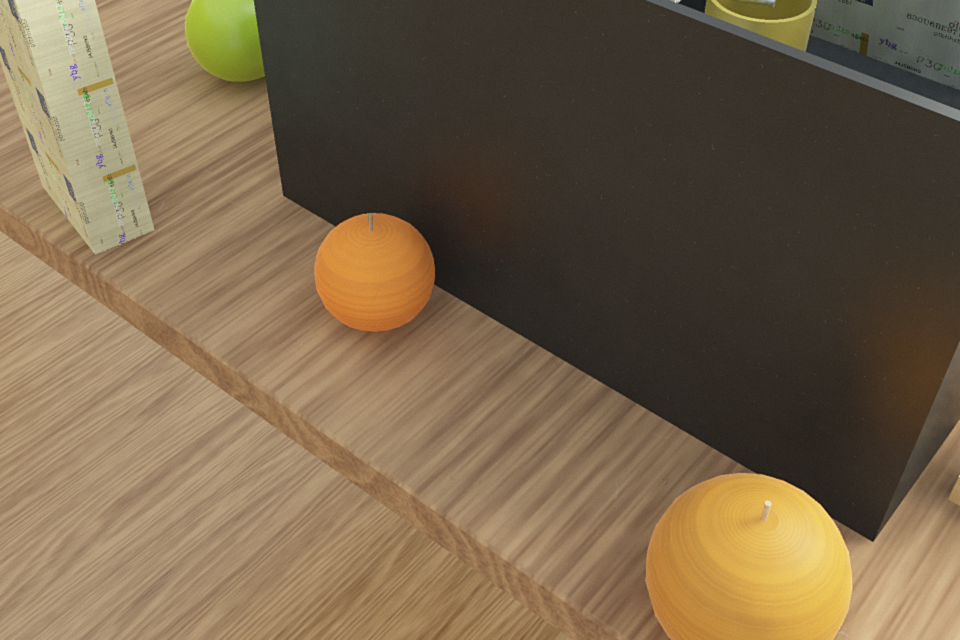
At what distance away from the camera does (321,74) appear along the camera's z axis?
60.4 centimetres

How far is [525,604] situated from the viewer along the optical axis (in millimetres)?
524

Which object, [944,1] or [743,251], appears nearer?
[743,251]

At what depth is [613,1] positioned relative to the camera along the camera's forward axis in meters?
0.45

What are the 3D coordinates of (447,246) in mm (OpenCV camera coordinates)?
(-18, -40, 614)

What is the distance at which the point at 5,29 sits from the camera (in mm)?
594

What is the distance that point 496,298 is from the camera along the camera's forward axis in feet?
2.00

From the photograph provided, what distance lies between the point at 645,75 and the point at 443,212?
173 mm

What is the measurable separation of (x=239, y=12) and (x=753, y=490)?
488mm

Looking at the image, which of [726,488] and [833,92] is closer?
[833,92]

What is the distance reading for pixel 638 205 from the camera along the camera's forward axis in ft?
1.64

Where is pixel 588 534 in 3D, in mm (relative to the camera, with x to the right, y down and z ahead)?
(50, 100, 520)

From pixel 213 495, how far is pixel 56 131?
0.83 metres

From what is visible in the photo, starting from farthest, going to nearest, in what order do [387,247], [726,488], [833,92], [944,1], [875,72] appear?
[875,72] → [944,1] → [387,247] → [726,488] → [833,92]

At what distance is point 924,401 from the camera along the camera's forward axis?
452mm

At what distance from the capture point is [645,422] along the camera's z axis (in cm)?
56.9

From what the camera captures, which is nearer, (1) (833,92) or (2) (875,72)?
(1) (833,92)

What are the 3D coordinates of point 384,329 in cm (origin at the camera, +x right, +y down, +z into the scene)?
(-5.1, 0.5, 59.8)

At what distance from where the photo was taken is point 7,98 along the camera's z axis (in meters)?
0.78

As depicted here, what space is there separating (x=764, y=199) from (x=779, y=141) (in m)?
0.03

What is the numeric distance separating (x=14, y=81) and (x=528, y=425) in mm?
352

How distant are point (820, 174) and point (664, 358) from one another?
0.15m

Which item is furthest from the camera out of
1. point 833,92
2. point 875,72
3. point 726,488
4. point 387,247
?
point 875,72
